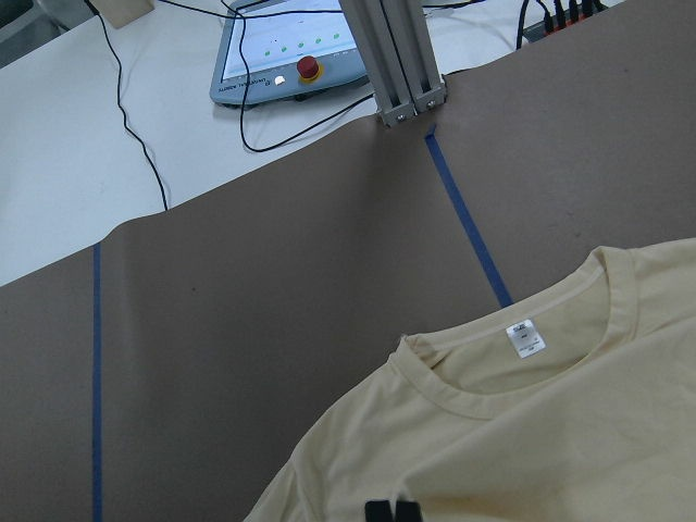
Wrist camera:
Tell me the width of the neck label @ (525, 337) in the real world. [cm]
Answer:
Around 2.1 cm, I'd say.
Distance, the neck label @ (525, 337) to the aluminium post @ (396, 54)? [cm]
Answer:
The distance is about 26.5 cm.
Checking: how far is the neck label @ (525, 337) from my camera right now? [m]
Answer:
Looks like 0.387 m.
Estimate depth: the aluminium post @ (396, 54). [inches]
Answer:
I'd say 17.5 in.
